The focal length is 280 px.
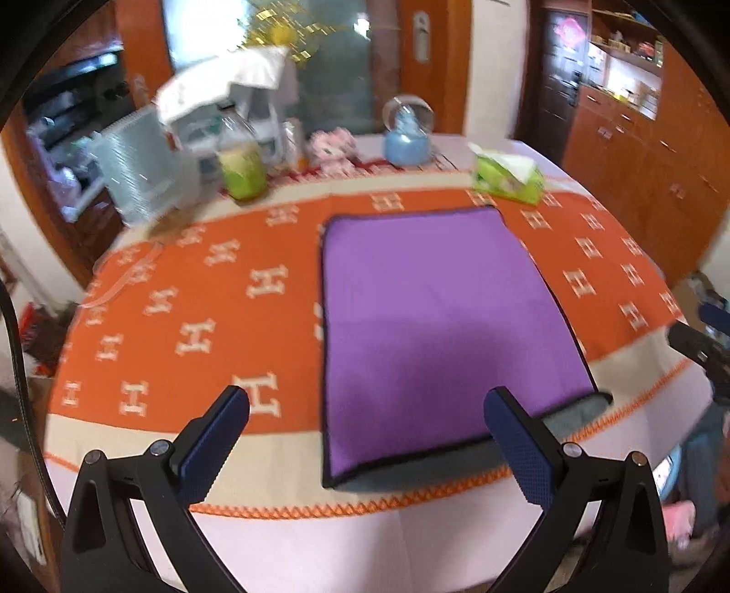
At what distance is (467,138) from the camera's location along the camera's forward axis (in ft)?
2.194

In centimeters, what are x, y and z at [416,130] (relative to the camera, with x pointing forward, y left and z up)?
(46.8, -10.6, 35.5)

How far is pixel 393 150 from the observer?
0.497 m

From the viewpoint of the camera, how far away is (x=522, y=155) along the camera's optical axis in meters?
0.605

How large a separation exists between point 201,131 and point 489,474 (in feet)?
2.466

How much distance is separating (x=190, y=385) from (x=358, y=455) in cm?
19.4

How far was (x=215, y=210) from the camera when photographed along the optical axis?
465 mm

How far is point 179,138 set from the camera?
0.433 m

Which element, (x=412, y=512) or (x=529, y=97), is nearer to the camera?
(x=412, y=512)

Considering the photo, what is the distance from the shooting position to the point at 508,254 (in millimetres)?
347

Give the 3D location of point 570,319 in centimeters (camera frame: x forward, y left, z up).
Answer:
(28.5, -26.2, -1.3)

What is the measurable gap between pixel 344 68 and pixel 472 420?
81.7 centimetres

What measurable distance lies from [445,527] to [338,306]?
0.246 meters

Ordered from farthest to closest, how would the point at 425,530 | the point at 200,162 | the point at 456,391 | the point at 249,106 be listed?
1. the point at 200,162
2. the point at 249,106
3. the point at 456,391
4. the point at 425,530

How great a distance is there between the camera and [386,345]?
0.905 ft

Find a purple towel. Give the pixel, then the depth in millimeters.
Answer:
(438, 329), 284 millimeters

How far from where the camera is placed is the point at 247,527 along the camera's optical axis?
174 mm

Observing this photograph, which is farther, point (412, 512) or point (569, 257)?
point (569, 257)
